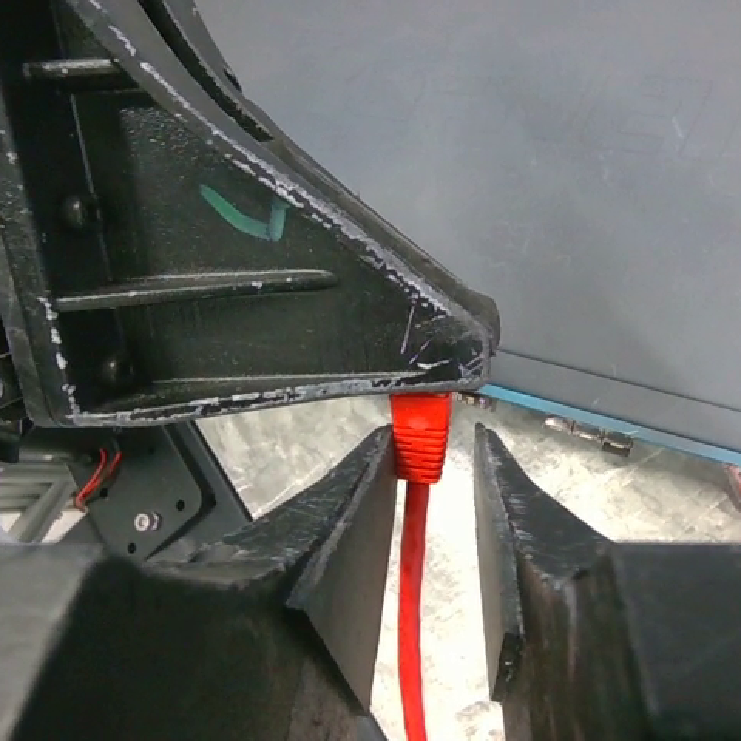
[request] Looking at this frame, how far are the fingertips from the red plug at column 420, row 416? Tell me briefly.
[reply] About 0.017 m straight-line.
